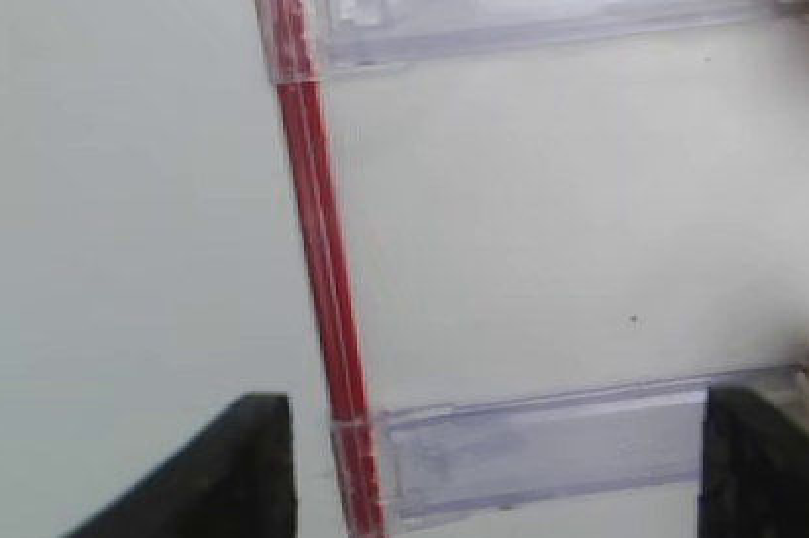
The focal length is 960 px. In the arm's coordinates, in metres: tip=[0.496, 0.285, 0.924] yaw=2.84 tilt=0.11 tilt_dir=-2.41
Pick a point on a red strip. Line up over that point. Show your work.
Red strip: at (344, 360)
Where the gripper would land: (461, 182)
Offset right in the picture ≈ -0.035 m
Offset up in the picture ≈ -0.054 m
Picture right, in the arm's axes = (cos(yaw), sin(yaw)) = (cos(2.84), sin(2.84)) = (-0.955, 0.297)
Picture up, in the arm's axes = (-sin(yaw), cos(yaw)) = (-0.297, -0.955)
Move = offset right · picture right + offset up · picture up = -0.035 · (-0.955, 0.297) + (-0.054) · (-0.297, -0.955) = (0.049, 0.041) m
Target = tip + move = (0.496, 0.285) + (0.049, 0.041) = (0.545, 0.326) m
Distance to move = √(0.049² + 0.041²) = 0.064 m
Lined up to begin with (within 0.02 m)? 0.064 ≥ 0.02, so no
